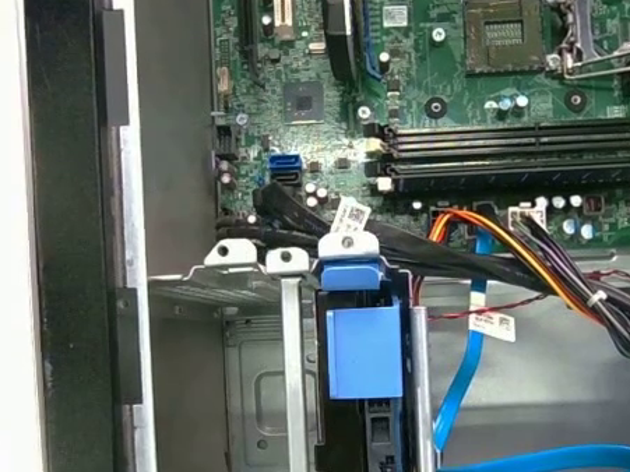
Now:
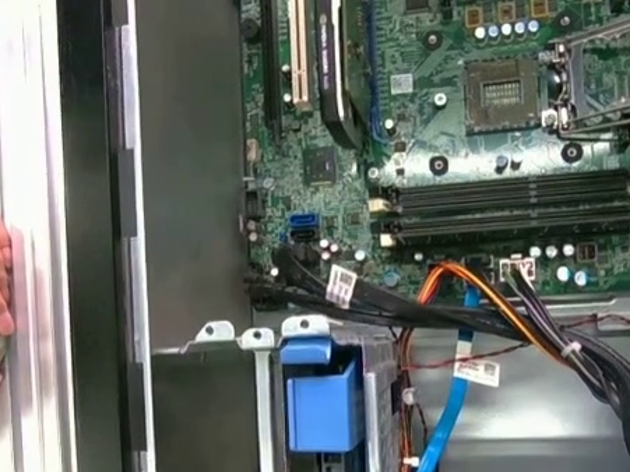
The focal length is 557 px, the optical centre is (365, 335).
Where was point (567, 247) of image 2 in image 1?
[575, 198]
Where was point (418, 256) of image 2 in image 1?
[416, 204]
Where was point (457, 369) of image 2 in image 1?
[472, 322]
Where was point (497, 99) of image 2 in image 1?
[499, 39]
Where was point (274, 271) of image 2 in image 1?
[251, 218]
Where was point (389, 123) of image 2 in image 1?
[383, 56]
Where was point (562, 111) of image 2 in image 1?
[566, 54]
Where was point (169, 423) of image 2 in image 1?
hidden
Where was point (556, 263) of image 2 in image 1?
[560, 216]
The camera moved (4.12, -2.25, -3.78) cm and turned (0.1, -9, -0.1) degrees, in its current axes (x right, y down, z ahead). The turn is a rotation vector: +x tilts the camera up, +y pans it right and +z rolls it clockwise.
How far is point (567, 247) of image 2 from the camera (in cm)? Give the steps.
In image 1: (575, 198)
Lens distortion: small
Corrected for the turn = (575, 198) rotated by (-0.1, 9, 0.1) degrees = (682, 189)
Parallax in x = 682 - 567 = 115 px
Pixels from centre = 682 - 365 = 317 px
Depth = (focal length × move right - pixels from centre × move ahead) / parallax = (557 × 4.12 - 317 × (-3.78)) / 115 = (2294.84 - (-1198.26)) / 115 = 3493.1 / 115 = 30.4 cm
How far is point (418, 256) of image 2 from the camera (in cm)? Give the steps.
In image 1: (416, 204)
Lens distortion: small
Corrected for the turn = (416, 204) rotated by (-0.1, 9, 0.1) degrees = (506, 202)
Parallax in x = 506 - 418 = 88 px
Pixels from centre = 506 - 365 = 141 px
Depth = (focal length × move right - pixels from centre × move ahead) / parallax = (557 × 4.12 - 141 × (-3.78)) / 88 = (2294.84 - (-532.98)) / 88 = 2827.82 / 88 = 32.1 cm
